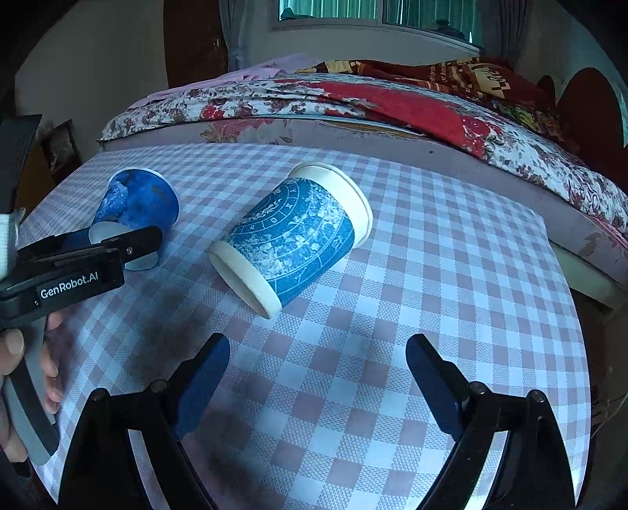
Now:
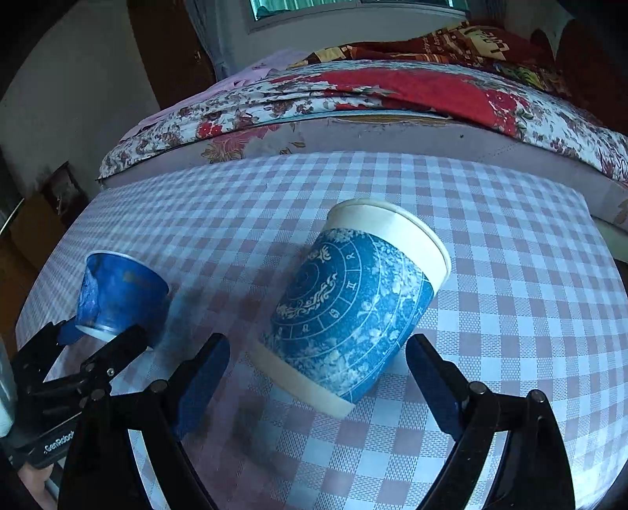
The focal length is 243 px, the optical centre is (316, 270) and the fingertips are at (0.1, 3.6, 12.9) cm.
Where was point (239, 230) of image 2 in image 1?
[220, 193]
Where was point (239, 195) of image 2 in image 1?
[226, 169]
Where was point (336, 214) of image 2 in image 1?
[294, 171]
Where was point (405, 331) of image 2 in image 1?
[325, 249]
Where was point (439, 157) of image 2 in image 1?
[404, 165]
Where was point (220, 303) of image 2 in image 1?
[193, 242]
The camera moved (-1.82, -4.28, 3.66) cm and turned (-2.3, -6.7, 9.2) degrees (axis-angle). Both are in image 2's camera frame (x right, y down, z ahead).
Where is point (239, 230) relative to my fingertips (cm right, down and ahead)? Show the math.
Match in image 1: (220, 193)
Lens distortion: too large to triangulate
Depth ~ 21.7 cm
Right of the camera ~ -7.2 cm
Down from the camera ~ -3.7 cm
Offset = (right, down, depth) - fingertips = (-7.2, -3.7, 21.7) - (0.1, 3.6, 12.9) = (-7.3, -7.3, 8.8) cm
Would closing now pinch that exact spot? no
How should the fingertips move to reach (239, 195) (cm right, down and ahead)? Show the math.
Match in image 1: (226, 169)
Lens distortion: too large to triangulate
Depth ~ 25.9 cm
Right of the camera ~ -8.8 cm
Down from the camera ~ -8.5 cm
Offset = (right, down, depth) - fingertips = (-8.8, -8.5, 25.9) - (0.1, 3.6, 12.9) = (-8.9, -12.1, 13.0) cm
Would closing now pinch that exact spot? no
